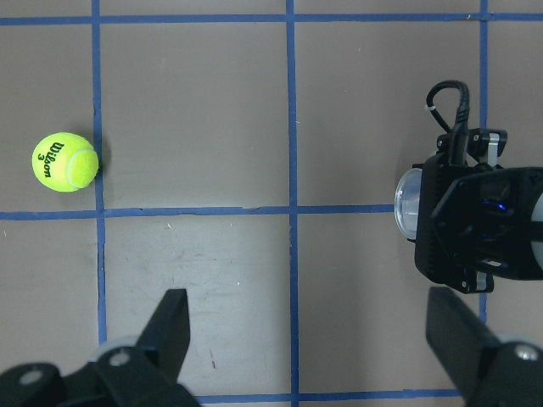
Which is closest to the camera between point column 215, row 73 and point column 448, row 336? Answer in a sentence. In the comparison between point column 215, row 73 and point column 448, row 336, the closer to the camera is point column 448, row 336.
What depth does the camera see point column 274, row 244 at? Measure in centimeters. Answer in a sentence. The estimated depth of point column 274, row 244 from the camera is 49.2 cm.
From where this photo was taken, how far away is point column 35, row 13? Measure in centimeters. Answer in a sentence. The range from the camera to point column 35, row 13 is 47.9 cm.
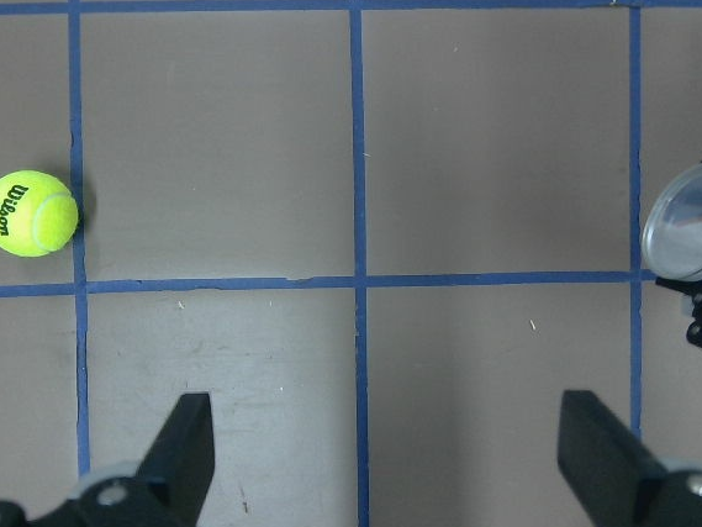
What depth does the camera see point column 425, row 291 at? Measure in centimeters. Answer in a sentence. The estimated depth of point column 425, row 291 from the camera is 49.6 cm.
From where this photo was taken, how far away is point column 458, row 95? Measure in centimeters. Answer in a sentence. The range from the camera to point column 458, row 95 is 49.6 cm.
